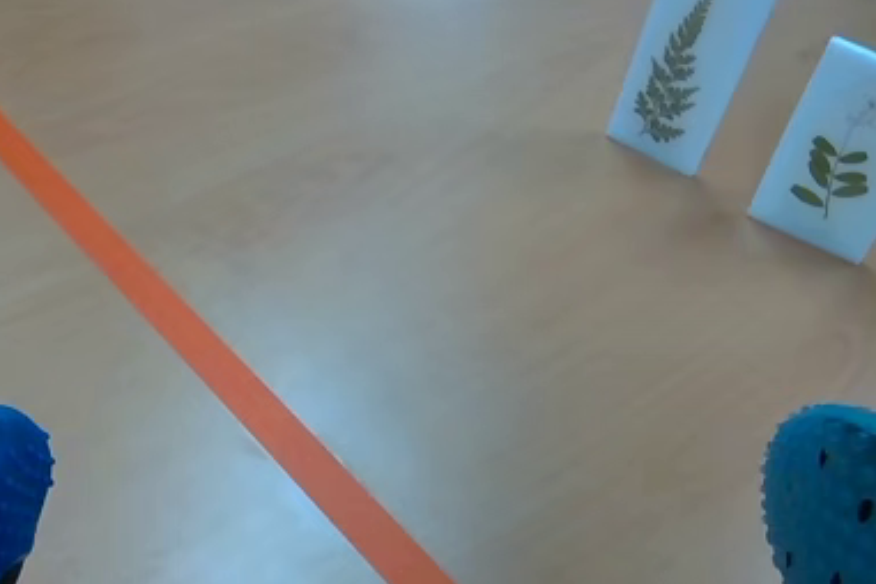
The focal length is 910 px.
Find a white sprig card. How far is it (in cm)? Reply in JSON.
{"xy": [854, 148], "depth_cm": 42.7}
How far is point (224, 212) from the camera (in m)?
0.45
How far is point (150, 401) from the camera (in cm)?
37.4
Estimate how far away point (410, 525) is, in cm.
34.5
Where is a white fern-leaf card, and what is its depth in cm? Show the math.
Position in the image: (695, 51)
Opposite edges: (642, 29), (742, 75)
Size in the image = sqrt((742 - 642)**2 + (75 - 29)**2) = 110 px
Real size ~ 5.5 cm
Distance = focal length * real size / size in the image = 910 * 5.5 / 110 = 45.5 cm
